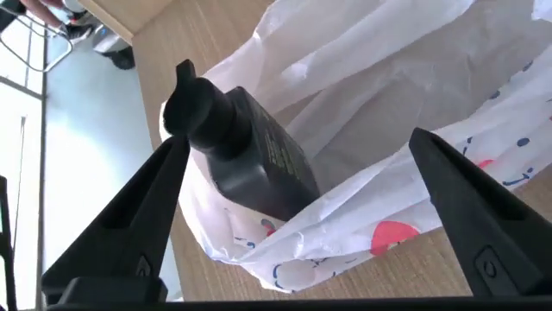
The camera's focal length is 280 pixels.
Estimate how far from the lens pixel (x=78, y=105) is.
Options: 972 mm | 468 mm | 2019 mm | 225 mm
2019 mm
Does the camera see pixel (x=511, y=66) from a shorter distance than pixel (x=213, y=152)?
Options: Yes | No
No
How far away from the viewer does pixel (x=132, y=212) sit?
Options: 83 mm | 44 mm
83 mm
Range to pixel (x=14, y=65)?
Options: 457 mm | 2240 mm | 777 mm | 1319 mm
2240 mm
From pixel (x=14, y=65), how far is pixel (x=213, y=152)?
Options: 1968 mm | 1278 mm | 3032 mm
3032 mm
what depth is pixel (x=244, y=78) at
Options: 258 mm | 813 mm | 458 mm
258 mm
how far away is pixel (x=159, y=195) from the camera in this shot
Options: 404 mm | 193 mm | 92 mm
92 mm
